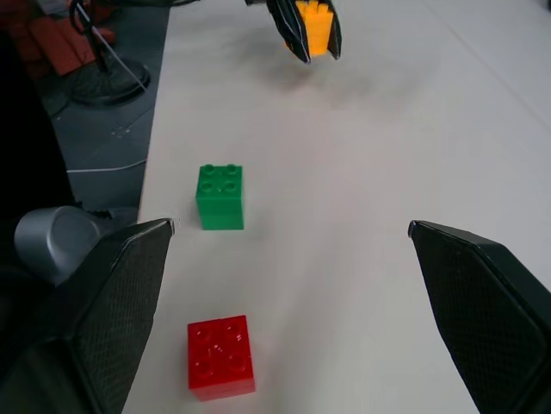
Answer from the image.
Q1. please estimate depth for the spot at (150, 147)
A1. Approximately 31.3 cm.

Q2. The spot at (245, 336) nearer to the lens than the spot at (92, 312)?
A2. No.

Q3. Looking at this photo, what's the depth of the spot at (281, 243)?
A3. 24.9 cm from the camera.

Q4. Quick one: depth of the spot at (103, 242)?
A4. Estimated at 7.3 cm.

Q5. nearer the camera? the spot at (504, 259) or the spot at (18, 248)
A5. Pretty sure it's the spot at (504, 259).

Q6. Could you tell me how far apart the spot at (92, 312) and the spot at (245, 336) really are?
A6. I get 12.4 cm.

